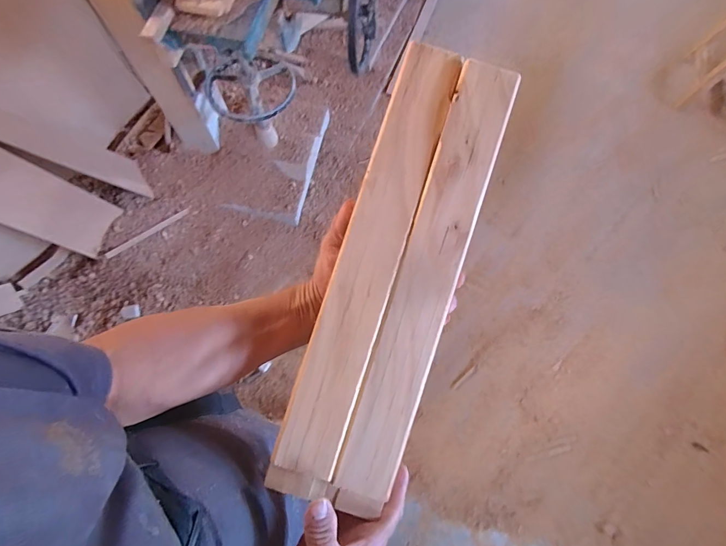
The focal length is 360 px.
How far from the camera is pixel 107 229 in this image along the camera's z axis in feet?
4.59

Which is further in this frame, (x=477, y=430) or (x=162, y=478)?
(x=477, y=430)

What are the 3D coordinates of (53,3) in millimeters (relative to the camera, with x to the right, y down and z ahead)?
(-1146, -995, 1349)

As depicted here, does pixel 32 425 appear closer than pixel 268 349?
Yes

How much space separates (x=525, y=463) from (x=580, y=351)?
47.6 cm

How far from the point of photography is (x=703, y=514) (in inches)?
46.60

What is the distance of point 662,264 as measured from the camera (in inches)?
60.17

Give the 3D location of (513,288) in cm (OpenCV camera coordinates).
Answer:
(62.4, 6.4, 149.3)

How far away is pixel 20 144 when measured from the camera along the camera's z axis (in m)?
1.25

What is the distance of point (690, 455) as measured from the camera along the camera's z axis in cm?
125.1

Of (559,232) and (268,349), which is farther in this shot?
(559,232)

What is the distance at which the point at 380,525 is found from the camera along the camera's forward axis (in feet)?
1.14

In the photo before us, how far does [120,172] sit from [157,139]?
0.30m

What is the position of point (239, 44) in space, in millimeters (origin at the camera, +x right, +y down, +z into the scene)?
(-283, -522, 833)

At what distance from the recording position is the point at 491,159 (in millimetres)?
354

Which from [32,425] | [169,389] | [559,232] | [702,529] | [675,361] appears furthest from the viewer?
[559,232]

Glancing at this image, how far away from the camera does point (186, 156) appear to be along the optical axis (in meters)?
1.59

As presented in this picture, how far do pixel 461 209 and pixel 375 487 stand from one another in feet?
0.90

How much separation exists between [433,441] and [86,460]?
1.24m

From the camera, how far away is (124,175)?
4.992 ft

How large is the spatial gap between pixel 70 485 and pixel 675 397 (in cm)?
174.5

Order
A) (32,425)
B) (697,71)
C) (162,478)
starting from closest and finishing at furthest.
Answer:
1. (32,425)
2. (162,478)
3. (697,71)

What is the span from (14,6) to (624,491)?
2.73m
